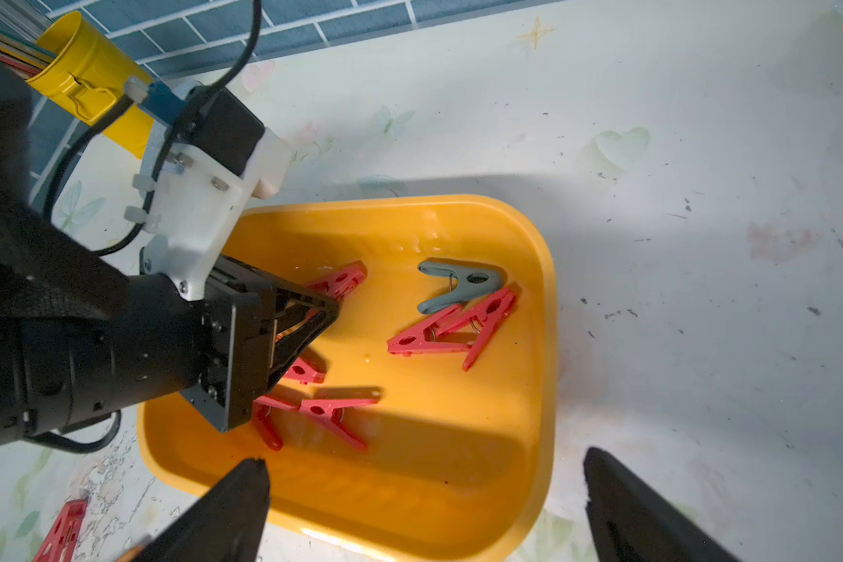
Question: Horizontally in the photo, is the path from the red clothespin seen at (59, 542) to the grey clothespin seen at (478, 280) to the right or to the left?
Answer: right

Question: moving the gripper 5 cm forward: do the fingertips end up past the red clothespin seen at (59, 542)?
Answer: no

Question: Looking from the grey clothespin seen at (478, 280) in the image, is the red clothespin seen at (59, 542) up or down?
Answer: down

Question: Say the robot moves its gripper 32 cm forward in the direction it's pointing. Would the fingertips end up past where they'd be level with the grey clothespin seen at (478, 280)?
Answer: yes

